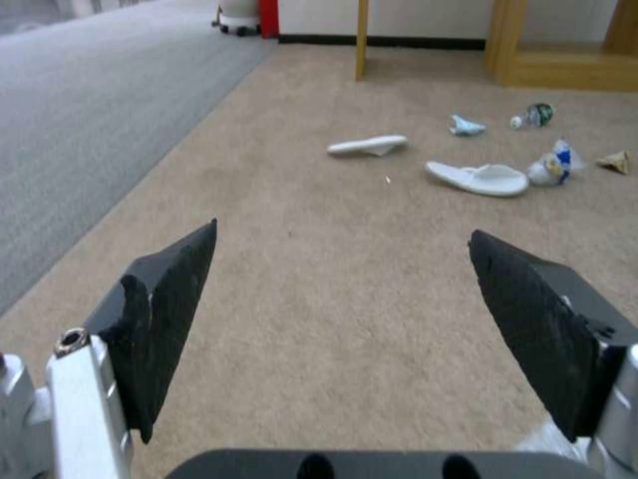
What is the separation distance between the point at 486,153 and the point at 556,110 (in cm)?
50.1

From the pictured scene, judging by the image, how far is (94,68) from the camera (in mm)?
1812

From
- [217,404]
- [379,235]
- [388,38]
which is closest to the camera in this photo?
[217,404]

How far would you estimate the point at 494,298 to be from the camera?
0.109 metres

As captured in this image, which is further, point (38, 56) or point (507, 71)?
point (38, 56)

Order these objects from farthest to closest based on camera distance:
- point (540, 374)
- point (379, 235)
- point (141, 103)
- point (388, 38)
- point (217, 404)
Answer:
point (388, 38), point (141, 103), point (379, 235), point (217, 404), point (540, 374)

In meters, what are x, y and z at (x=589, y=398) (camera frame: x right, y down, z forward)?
(0.065, 0.028, 0.076)

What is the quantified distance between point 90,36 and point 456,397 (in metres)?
3.109

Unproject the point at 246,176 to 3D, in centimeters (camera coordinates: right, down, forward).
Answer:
(-21.2, -14.1, 93.0)

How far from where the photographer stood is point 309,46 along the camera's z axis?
80.16 inches

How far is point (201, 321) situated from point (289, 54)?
1638 millimetres

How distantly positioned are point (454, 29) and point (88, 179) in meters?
1.968

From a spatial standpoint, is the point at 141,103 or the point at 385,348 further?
the point at 141,103

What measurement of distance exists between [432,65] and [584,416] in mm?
1861

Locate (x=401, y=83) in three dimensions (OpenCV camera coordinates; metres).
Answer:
(0.382, -0.553, 1.496)

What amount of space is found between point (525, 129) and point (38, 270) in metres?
1.445

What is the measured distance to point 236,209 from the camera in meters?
0.814

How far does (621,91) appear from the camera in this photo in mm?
1375

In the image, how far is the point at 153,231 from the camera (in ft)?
2.485

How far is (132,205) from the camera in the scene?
83.5 centimetres

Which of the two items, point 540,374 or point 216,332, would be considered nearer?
point 540,374

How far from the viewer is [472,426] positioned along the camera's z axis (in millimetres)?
446

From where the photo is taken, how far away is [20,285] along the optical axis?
65.1 centimetres
